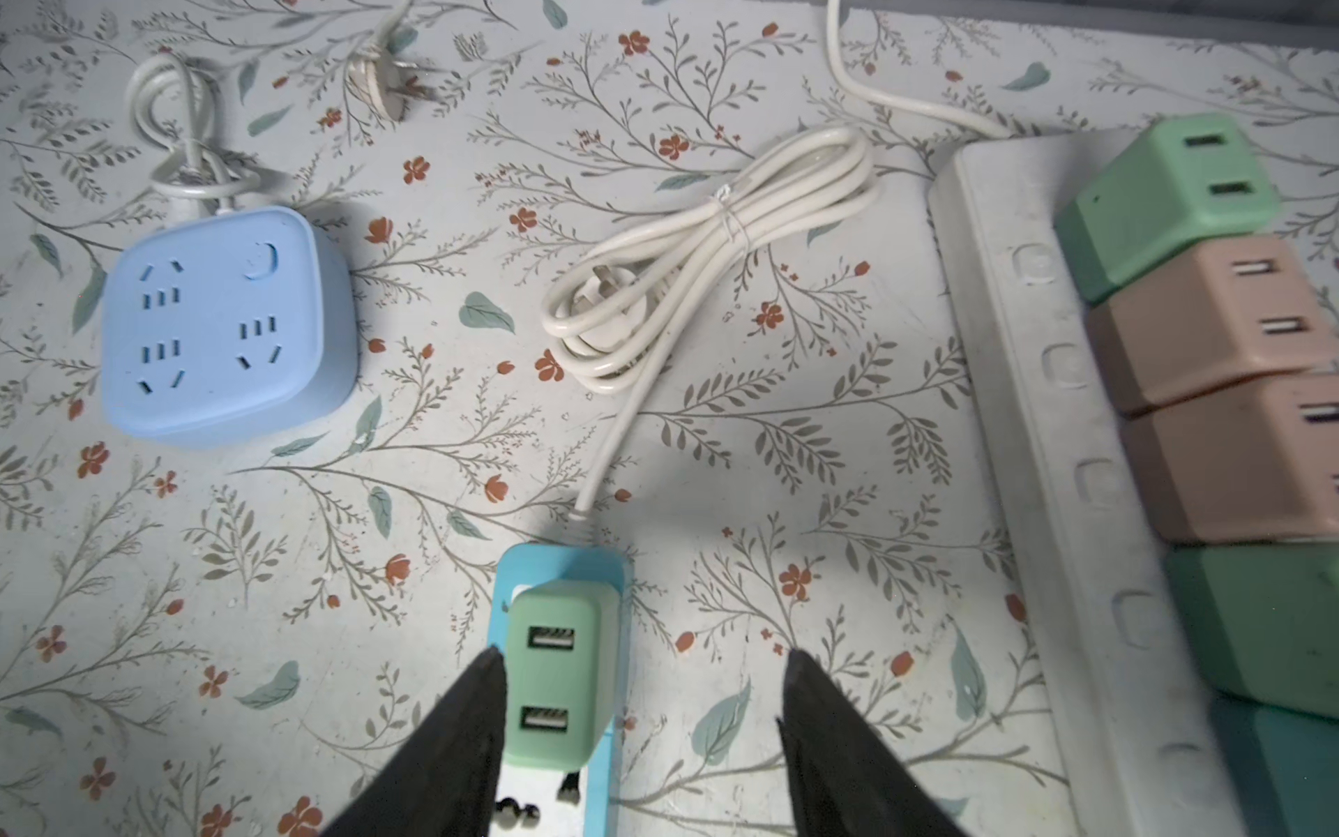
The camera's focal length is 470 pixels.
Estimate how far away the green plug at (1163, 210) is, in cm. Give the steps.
Real size ≈ 3.8 cm
Edge pixels: (1132, 143), (1181, 250)
Apparent size = sqrt((1181 - 1132)^2 + (250 - 143)^2) = 118 px
Depth = focal length * real size / apparent size = 470 * 3.8 / 118 = 15.1 cm
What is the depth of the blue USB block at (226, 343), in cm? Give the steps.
Real size ≈ 10.0 cm
Edge pixels: (205, 220), (243, 440)
Apparent size = sqrt((243 - 205)^2 + (440 - 220)^2) = 223 px
Depth = focal length * real size / apparent size = 470 * 10.0 / 223 = 21.1 cm
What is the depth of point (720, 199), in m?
0.213
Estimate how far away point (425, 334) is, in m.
0.240
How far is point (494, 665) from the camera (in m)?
0.089
